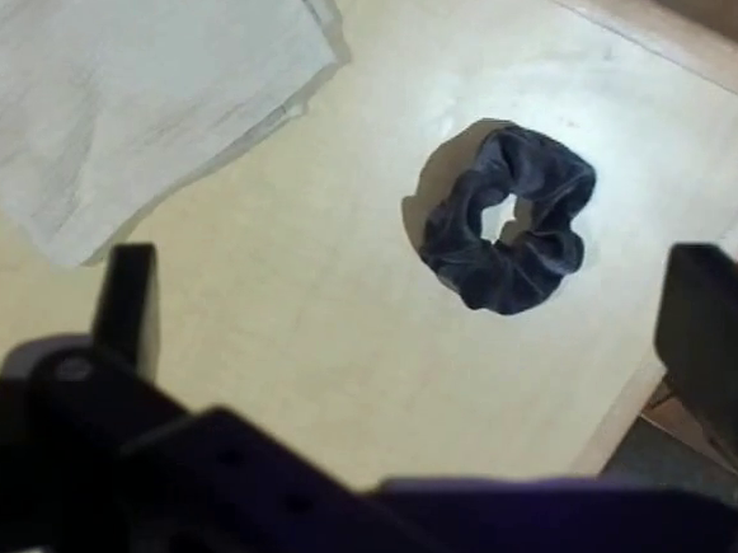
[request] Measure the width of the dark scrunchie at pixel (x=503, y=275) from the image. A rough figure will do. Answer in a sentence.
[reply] The real width of the dark scrunchie at pixel (x=503, y=275) is roughly 8 cm.
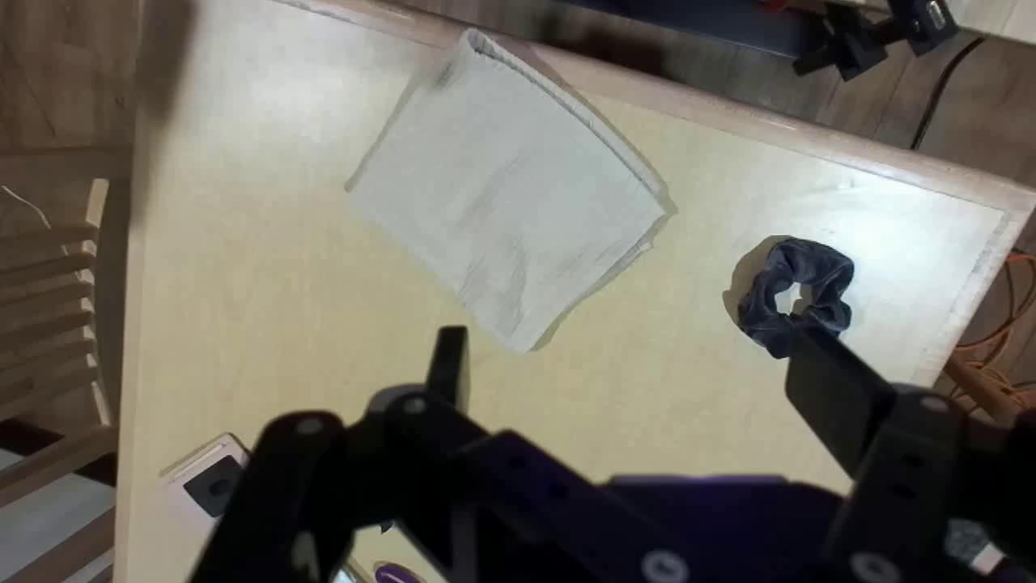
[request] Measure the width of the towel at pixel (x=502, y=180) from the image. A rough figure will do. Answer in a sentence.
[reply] The real width of the towel at pixel (x=502, y=180) is roughly 23 cm.
